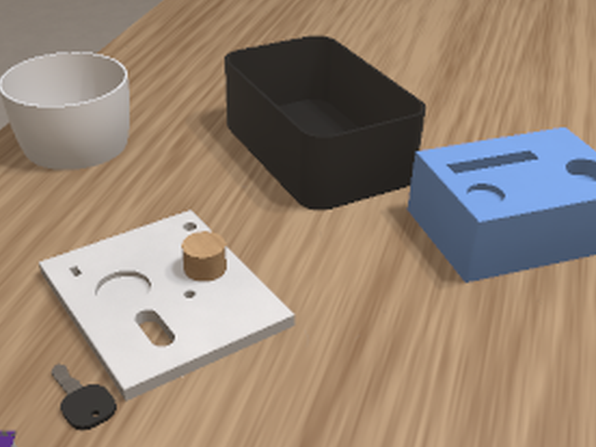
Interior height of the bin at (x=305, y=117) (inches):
2.1
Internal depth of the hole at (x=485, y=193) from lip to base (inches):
0.2
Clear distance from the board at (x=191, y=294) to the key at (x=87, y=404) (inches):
0.2
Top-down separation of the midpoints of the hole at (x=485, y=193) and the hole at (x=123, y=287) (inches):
8.6
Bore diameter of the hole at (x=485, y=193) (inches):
0.9
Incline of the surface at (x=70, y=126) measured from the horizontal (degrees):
87
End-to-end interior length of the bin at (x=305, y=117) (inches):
5.7
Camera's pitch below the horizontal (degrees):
35
